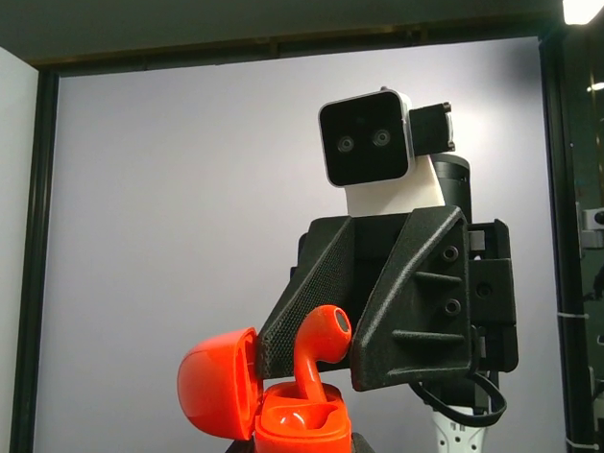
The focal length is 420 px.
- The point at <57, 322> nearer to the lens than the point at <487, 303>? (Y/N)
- N
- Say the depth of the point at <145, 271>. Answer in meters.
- around 0.843 meters
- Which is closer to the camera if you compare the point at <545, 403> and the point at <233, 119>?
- the point at <545, 403>
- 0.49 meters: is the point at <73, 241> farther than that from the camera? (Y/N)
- Y
